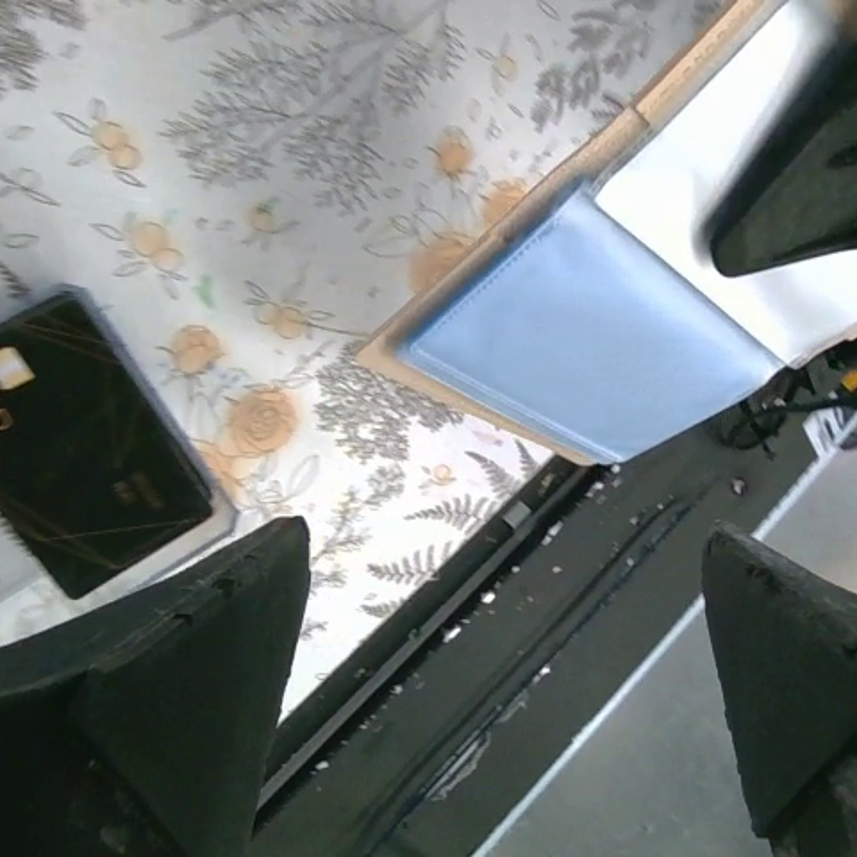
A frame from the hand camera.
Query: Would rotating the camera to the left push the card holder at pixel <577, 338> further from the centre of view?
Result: yes
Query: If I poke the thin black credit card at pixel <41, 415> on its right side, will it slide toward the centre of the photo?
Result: no
